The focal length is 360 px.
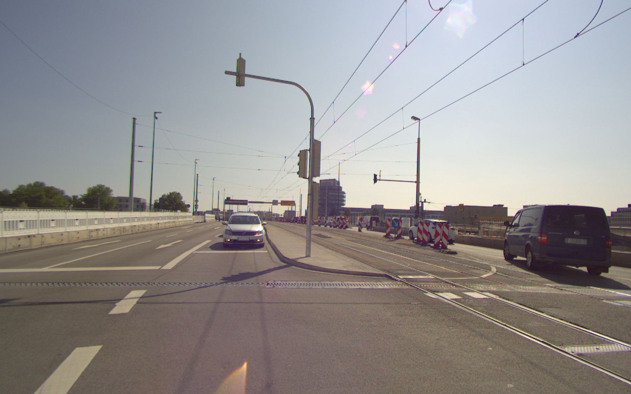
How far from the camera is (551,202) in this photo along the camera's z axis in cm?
991

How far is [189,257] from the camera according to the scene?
36.7ft

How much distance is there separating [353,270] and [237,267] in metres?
3.00

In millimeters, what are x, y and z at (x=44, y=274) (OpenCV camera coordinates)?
(-6101, 1687, 8060)

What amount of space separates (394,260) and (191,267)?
576 centimetres

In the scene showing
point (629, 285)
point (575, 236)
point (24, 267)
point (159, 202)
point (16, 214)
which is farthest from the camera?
point (159, 202)

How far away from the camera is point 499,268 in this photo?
982 centimetres

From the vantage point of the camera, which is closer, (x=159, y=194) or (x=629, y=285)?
(x=629, y=285)

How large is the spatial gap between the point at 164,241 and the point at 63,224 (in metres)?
4.82

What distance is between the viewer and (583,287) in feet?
24.7

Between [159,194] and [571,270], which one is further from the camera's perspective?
[159,194]

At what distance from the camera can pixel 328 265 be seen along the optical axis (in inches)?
368

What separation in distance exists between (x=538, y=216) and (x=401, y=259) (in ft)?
13.3

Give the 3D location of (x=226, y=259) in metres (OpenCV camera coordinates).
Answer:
(-2.72, 1.83, 10.86)

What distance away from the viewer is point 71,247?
1373cm

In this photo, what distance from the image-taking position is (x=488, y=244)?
2040cm

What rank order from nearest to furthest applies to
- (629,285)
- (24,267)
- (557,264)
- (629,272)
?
(629,285) < (24,267) < (629,272) < (557,264)

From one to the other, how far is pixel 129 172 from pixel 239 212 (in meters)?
21.7

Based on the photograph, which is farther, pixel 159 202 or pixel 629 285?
pixel 159 202

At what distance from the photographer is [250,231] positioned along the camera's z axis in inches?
594

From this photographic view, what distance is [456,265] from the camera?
10.2 meters

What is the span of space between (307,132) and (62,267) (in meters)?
7.61

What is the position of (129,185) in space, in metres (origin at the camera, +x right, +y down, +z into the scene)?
(-17.19, -1.05, 33.25)
